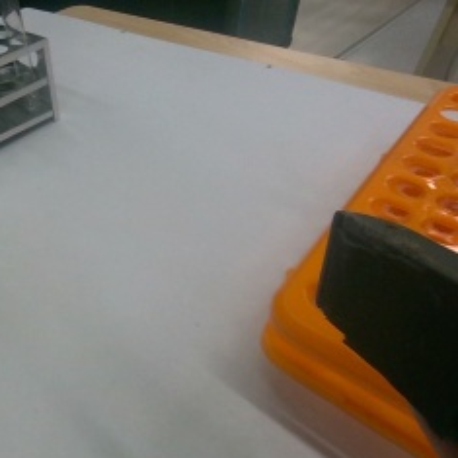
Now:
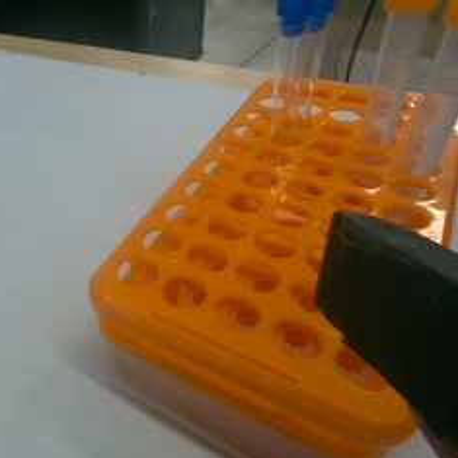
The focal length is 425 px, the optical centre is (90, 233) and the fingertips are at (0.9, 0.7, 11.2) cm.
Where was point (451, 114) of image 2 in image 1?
out of view
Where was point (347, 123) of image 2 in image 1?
out of view
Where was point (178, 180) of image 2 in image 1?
[356, 194]
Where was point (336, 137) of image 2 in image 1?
out of view
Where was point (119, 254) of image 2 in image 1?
[306, 270]
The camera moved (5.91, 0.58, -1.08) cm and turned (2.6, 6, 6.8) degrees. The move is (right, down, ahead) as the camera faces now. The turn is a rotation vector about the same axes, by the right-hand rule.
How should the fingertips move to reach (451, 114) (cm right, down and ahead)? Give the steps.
Match in image 1: out of view, so can't triangulate
Depth ≈ 19.3 cm
Right of the camera = (x − centre x) × depth ÷ focal length = (451 − 90) × 19.3 ÷ 425 = 16.4 cm
Down from the camera = (y − centre y) × depth ÷ focal length = (114 − 233) × 19.3 ÷ 425 = -5.4 cm
From the fingertips = (right, down, depth) − fingertips = (16.4, -5.4, 19.3) − (0.9, 0.7, 11.2) = (15.5, -6.1, 8.1) cm
Between the fingers? no
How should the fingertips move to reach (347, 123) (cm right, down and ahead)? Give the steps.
Match in image 1: out of view, so can't triangulate
Depth ≈ 25.7 cm
Right of the camera ≈ 15.7 cm
Down from the camera ≈ -6.7 cm
From the fingertips = (right, down, depth) − fingertips = (15.7, -6.7, 25.7) − (0.9, 0.7, 11.2) = (14.8, -7.4, 14.5) cm
Between the fingers? no
